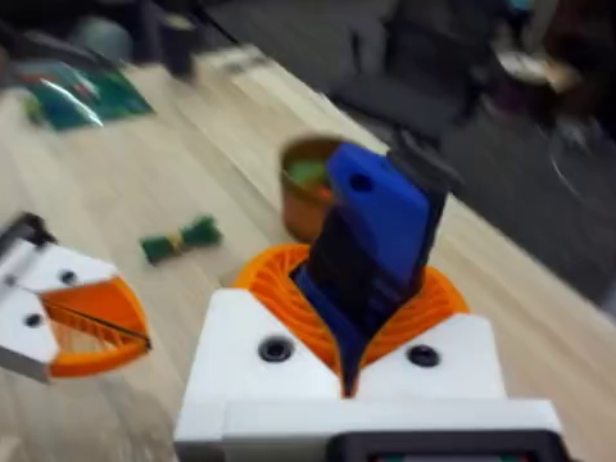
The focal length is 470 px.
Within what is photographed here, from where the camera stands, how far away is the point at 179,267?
0.605 metres

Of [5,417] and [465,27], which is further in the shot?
[465,27]

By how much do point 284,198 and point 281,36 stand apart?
2.850 metres

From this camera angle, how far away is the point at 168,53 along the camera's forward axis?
3.108 ft

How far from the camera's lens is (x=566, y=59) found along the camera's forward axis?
3.079 meters

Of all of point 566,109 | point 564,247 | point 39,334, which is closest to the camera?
point 39,334

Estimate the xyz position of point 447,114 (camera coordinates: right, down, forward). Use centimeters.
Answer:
(58.7, -49.1, 194.1)

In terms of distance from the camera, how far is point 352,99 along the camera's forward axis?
1.937 meters

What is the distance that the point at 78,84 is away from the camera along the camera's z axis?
88.8 cm

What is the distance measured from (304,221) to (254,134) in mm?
313

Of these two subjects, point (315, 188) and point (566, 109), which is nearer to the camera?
point (315, 188)

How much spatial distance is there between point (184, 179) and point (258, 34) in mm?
2720

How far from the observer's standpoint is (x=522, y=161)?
107.92 inches

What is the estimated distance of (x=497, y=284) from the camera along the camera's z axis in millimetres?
646

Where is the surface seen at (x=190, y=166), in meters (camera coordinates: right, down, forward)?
(-0.188, -0.104, 0.764)

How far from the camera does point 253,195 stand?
0.728 m

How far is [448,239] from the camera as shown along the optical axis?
0.703m

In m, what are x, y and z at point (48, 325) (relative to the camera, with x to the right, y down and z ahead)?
(-0.170, 0.062, 0.318)

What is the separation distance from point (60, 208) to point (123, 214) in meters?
0.083

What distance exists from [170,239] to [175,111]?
369mm

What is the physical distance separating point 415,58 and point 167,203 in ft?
5.697

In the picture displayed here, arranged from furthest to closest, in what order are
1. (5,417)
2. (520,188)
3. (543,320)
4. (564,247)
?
1. (520,188)
2. (564,247)
3. (543,320)
4. (5,417)

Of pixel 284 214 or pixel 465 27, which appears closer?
pixel 284 214
